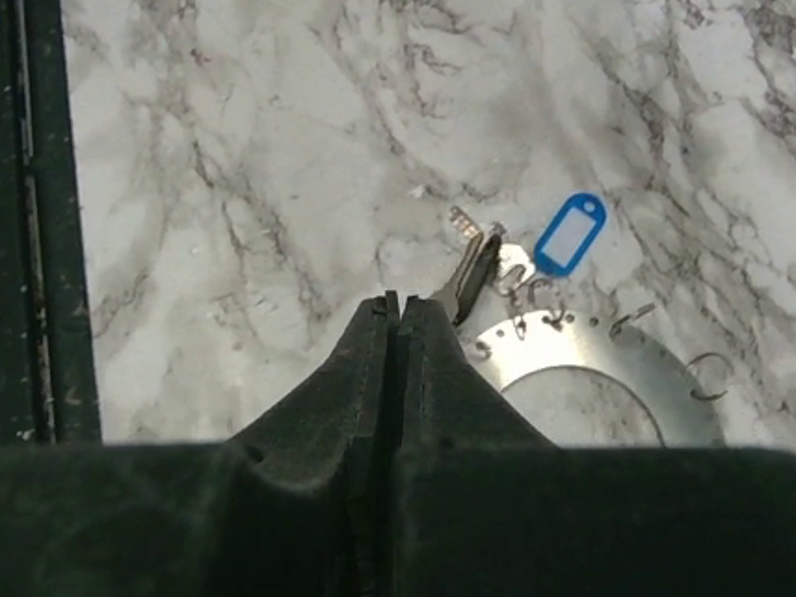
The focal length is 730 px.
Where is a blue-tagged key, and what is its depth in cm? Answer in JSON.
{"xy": [579, 220], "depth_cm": 36.8}
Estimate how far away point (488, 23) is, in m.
0.415
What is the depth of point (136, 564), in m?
0.030
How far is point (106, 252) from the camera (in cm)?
37.6
